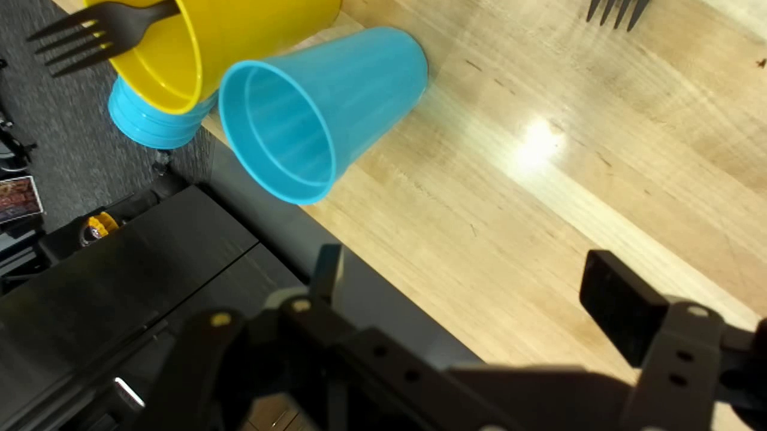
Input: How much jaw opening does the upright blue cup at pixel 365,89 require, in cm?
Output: 6.4 centimeters
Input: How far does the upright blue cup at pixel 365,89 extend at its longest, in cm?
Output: 12.1 centimeters
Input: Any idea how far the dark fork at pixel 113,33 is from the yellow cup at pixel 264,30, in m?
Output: 0.081 meters
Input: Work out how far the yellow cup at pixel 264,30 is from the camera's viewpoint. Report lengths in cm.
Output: 23.6 centimeters
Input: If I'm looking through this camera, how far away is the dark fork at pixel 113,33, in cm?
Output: 23.5 centimeters
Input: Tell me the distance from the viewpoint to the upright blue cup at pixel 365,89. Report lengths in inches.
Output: 8.6 inches
